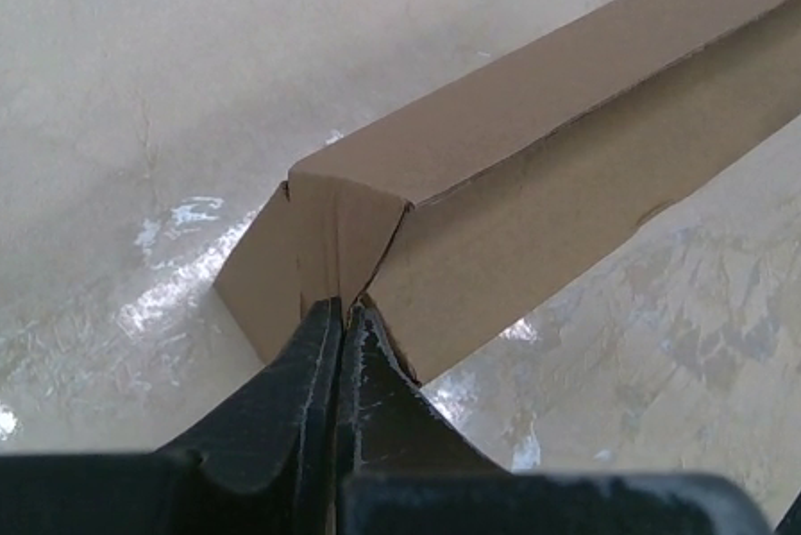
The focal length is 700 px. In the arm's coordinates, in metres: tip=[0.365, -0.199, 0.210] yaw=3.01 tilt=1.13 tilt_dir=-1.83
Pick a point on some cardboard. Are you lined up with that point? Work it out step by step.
Cardboard: pixel (683, 49)
Going straight down, the gripper lands at: (245, 360)
Error right in the image ≈ 0.086 m
Error up in the image ≈ 0.072 m
Image right, in the arm's axes = (cos(yaw), sin(yaw)) = (cos(3.01), sin(3.01)) = (-0.991, 0.131)
Image up, in the arm's axes = (-sin(yaw), cos(yaw)) = (-0.131, -0.991)
Move = error right · image right + error up · image up = 0.086 · (-0.991, 0.131) + 0.072 · (-0.131, -0.991) = (-0.095, -0.060) m
Target = tip + move = (0.365, -0.199) + (-0.095, -0.060) = (0.270, -0.259) m
Length of the move = √((-0.095)² + (-0.060)²) = 0.112 m
Lined up (within 0.02 m)? 0.112 ≥ 0.02, so no
